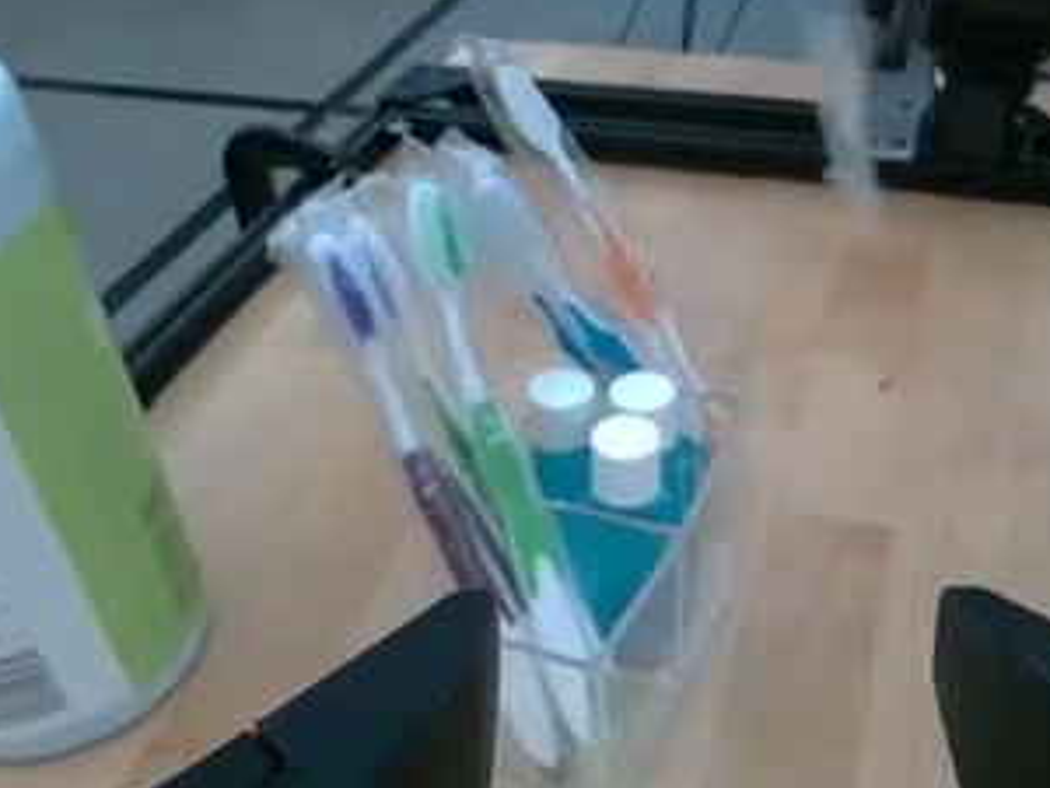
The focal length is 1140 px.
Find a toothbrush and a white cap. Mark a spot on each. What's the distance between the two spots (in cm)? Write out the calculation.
Toothbrush: at (565, 632), depth ~ 32.5 cm
White cap: at (624, 436), depth ~ 35.2 cm
Offset in the image plane ~ 5.9 cm
Depth offset = 35.2 - 32.5 = 2.7 cm
Total distance = sqrt(offset in the image plane**2 + depth offset**2) = sqrt(5.9**2 + 2.7**2) = 6.5 cm
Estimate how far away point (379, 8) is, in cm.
337.4
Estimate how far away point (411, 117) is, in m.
0.73
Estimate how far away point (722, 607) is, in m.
0.42
